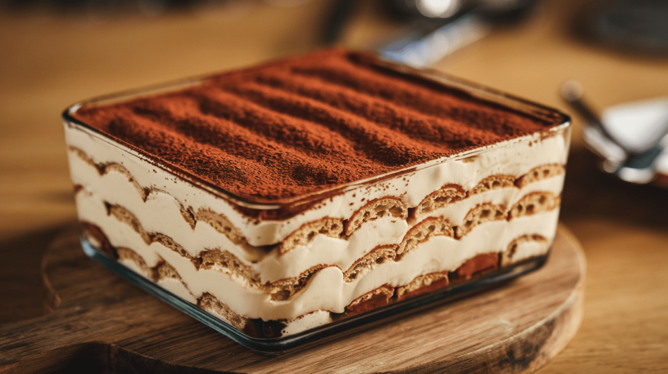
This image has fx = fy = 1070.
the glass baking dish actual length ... 8.7 inches
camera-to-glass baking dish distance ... 20.0 inches
